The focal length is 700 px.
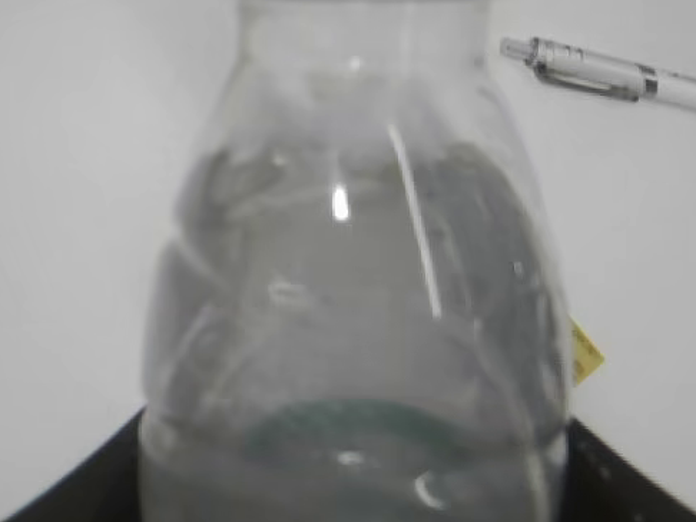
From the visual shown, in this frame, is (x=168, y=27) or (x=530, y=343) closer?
(x=168, y=27)

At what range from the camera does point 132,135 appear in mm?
265

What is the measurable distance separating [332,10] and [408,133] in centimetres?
5.6

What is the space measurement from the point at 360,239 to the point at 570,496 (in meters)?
0.194

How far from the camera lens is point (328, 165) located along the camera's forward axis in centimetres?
28.3

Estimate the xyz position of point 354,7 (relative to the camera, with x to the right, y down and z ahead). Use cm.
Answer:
(0.2, -9.9, 27.5)

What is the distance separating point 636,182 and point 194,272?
18.0cm

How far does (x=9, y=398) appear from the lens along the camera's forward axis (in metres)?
0.267

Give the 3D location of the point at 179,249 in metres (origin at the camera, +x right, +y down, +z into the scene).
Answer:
(-0.065, -0.004, 0.271)

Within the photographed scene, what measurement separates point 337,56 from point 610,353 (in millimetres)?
163

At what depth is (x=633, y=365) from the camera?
0.957 feet

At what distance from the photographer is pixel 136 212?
10.51 inches

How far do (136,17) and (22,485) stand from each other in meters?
0.182

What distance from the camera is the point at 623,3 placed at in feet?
0.917

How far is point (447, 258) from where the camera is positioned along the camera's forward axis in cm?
28.7

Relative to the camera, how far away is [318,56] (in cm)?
27.7

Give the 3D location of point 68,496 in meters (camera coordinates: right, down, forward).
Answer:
(-0.034, 0.028, 0.085)

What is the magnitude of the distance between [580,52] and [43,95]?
0.666 feet

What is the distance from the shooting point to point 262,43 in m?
0.271

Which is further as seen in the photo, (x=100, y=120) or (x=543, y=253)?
(x=543, y=253)
